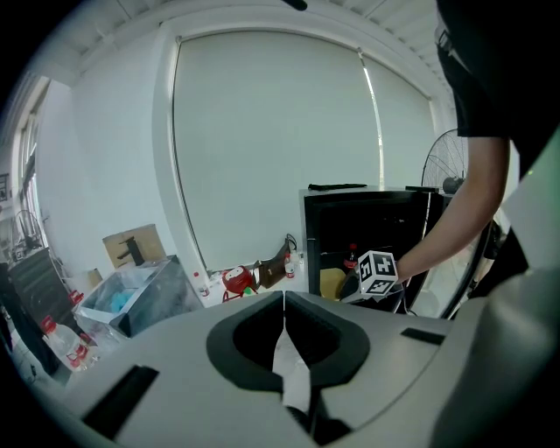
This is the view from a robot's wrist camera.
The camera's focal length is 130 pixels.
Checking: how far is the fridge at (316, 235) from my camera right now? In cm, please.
around 33.1 centimeters

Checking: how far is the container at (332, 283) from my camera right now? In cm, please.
around 50.9 centimeters

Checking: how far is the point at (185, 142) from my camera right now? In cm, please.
around 70.1 centimeters

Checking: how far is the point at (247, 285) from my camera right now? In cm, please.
around 89.8 centimeters

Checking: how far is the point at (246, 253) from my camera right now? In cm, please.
around 103.5 centimeters

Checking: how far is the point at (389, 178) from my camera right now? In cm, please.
around 116.6 centimeters

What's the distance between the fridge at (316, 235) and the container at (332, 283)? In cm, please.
around 30.5 centimeters

